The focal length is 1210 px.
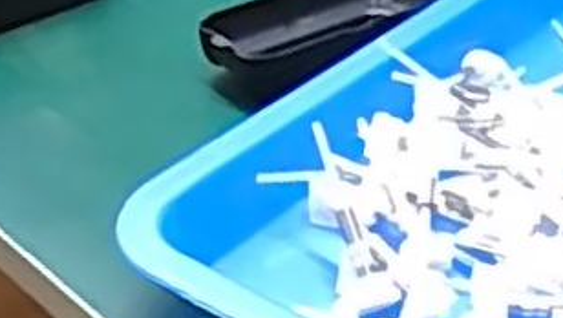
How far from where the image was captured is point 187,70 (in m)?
0.554

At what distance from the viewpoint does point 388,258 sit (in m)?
0.396

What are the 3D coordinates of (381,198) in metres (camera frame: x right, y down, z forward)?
(0.035, 0.014, 0.424)

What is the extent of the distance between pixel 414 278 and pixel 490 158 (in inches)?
2.57

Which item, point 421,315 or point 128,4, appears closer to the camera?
point 421,315

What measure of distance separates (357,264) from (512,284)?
0.166 feet

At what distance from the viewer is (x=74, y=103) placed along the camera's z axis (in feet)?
1.750

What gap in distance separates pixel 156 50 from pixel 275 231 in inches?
6.45

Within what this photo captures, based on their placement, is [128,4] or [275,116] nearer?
[275,116]

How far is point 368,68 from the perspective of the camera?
47.3cm

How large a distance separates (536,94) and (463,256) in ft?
0.307

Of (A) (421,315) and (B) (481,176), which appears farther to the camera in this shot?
(B) (481,176)

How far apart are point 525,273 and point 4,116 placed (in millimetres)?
244

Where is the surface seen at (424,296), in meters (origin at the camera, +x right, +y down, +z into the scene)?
(0.046, 0.044, 0.386)

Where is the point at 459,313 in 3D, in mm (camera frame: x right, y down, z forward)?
(56, 49, 381)

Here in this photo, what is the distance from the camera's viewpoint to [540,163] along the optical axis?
1.405 feet

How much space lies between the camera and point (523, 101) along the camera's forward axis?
45.7 centimetres

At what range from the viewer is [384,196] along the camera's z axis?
0.423 metres

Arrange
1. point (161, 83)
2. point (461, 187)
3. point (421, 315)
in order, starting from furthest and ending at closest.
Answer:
1. point (161, 83)
2. point (461, 187)
3. point (421, 315)

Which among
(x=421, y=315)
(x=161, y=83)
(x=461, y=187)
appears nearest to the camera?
(x=421, y=315)

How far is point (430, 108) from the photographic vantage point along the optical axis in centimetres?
45.5

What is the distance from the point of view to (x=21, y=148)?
50.2cm
